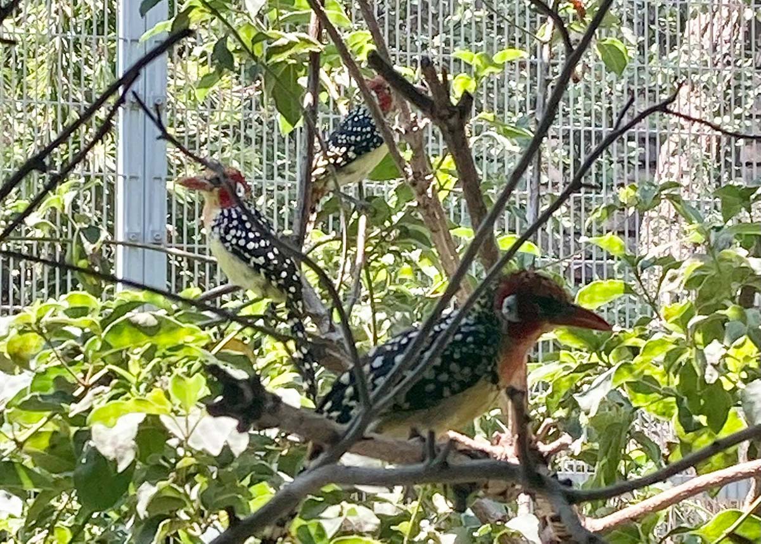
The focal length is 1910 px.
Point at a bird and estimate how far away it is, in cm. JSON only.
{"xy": [465, 358], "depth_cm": 98.1}
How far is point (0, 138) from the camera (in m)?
1.404
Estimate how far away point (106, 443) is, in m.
0.731
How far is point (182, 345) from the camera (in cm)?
77.4
